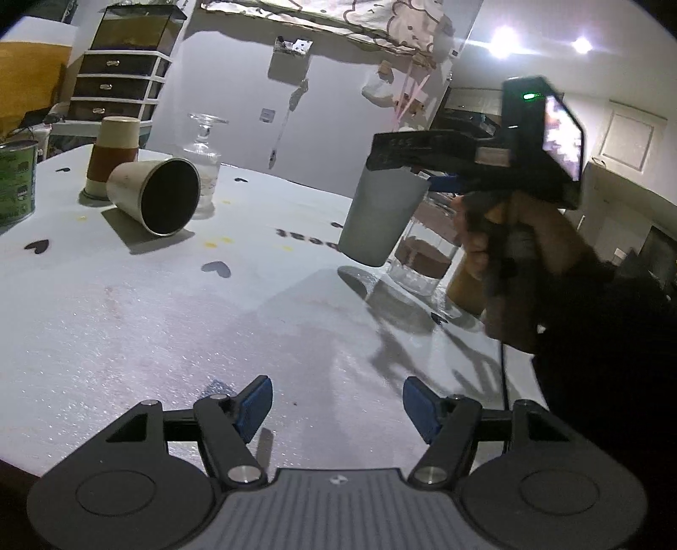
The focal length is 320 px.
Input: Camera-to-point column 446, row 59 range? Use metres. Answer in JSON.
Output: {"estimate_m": 0.990}
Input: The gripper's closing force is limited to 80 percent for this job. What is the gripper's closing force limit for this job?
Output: The closing force limit is 80 percent.
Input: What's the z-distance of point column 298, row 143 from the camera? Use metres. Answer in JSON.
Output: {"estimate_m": 1.150}
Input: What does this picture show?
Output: A gripper's dark jaws are in front of a white table with cups and glass containers on it, while a person's hand holds another black device with a lit screen around a grey cup.
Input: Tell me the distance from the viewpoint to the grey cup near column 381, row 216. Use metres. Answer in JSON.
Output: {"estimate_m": 0.332}
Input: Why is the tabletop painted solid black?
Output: The tabletop isn't black; it is white with some dark heart shapes on it.
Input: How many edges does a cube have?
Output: Twelve edges
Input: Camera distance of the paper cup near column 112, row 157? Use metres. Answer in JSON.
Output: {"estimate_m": 0.282}
